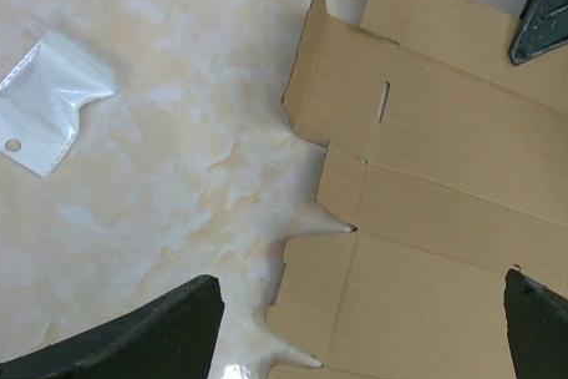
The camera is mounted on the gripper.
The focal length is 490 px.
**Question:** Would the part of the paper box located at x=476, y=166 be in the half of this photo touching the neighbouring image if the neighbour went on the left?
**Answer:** no

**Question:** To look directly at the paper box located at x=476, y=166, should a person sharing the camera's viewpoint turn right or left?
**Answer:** right

